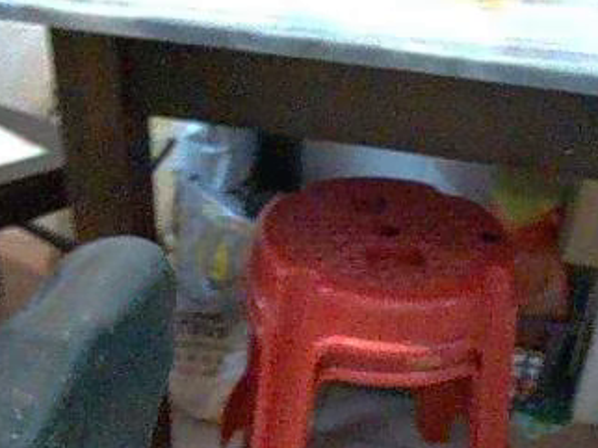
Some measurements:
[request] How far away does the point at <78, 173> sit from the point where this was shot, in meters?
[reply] 0.739 meters
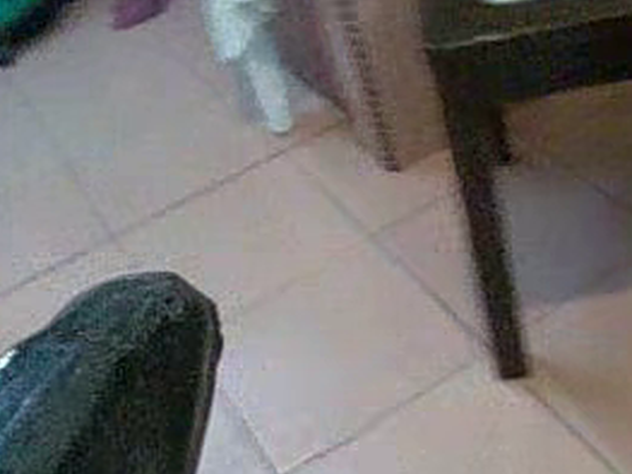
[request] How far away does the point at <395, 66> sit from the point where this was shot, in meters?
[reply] 1.271 meters
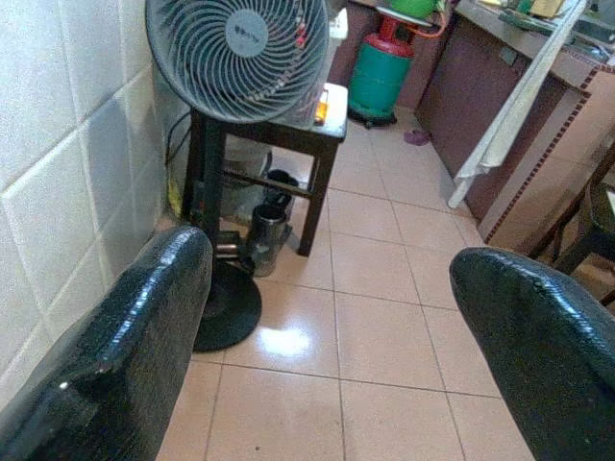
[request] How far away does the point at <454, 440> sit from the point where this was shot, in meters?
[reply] 0.873 meters
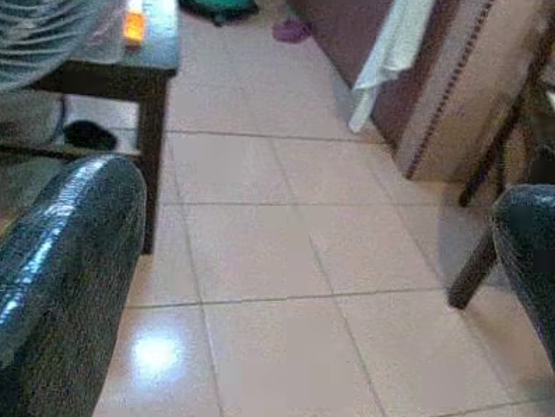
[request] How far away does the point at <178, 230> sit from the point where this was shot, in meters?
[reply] 1.173 meters
